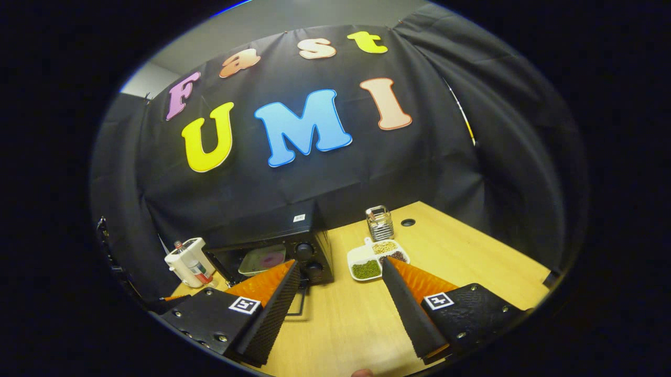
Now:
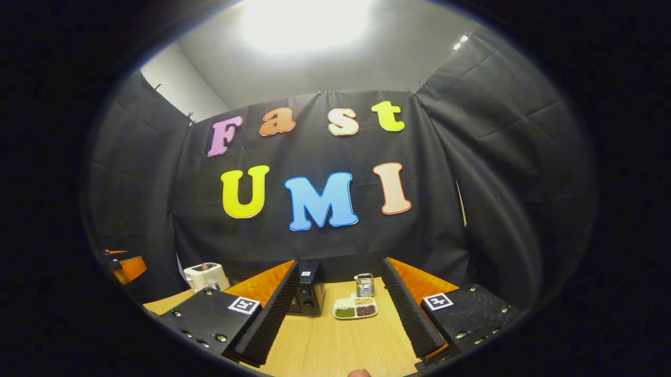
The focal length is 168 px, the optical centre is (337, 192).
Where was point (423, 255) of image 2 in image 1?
[435, 180]
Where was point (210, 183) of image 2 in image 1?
[172, 145]
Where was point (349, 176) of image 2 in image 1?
[332, 92]
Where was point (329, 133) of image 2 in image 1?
[302, 58]
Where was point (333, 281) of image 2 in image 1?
[337, 226]
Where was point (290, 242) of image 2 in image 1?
[273, 183]
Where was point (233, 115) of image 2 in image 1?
[190, 74]
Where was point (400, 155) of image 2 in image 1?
[389, 72]
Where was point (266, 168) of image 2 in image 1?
[230, 105]
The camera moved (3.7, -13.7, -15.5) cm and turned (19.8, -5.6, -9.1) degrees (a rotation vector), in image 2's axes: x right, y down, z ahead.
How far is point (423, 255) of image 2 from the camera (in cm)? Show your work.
Match in image 1: (435, 180)
Lens distortion: too large to triangulate
Depth by eye ≈ 75.9 cm
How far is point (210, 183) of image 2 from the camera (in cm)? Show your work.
Match in image 1: (172, 145)
Lens distortion: too large to triangulate
Depth by eye ≈ 82.4 cm
